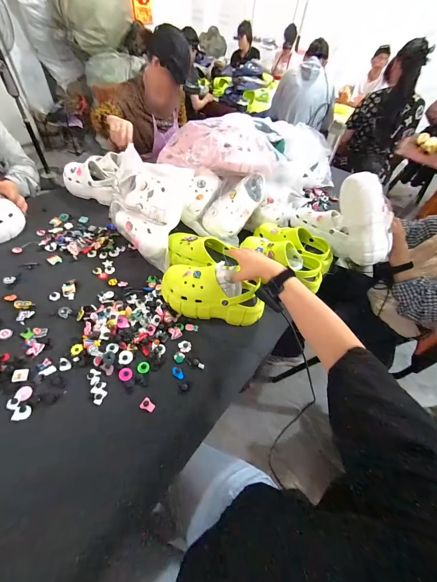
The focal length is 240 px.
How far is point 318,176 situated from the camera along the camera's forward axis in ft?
3.577

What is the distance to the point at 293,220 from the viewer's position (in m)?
0.920

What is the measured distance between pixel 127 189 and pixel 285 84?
1744mm

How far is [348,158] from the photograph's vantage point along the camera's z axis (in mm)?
1967

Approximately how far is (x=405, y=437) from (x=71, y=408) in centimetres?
54.4

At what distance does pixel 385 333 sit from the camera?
1099 millimetres

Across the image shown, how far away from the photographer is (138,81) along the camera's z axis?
1160 millimetres

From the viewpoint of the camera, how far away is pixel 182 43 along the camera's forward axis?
1.059 metres

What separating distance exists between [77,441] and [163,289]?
0.350 m

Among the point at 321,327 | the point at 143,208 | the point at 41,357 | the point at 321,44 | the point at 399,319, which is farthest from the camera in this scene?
the point at 321,44

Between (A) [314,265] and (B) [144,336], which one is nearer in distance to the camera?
(B) [144,336]

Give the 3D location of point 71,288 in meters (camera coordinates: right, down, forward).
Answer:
(-0.386, -0.005, 0.643)

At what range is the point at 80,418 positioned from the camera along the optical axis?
18.08 inches

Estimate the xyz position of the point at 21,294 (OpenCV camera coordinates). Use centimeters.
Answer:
(-50.1, 0.9, 62.2)

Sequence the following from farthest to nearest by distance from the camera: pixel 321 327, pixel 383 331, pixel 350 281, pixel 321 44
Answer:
pixel 321 44, pixel 350 281, pixel 383 331, pixel 321 327

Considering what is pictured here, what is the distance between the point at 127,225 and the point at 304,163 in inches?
28.05

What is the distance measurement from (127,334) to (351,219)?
2.254 ft

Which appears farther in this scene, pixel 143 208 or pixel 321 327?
pixel 143 208

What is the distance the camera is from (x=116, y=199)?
73.5 centimetres

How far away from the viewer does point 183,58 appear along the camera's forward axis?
3.602 ft

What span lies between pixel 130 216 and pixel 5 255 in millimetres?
386

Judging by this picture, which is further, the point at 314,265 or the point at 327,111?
the point at 327,111

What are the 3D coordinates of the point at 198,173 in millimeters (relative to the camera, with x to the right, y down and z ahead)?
(-59, -349, 727)
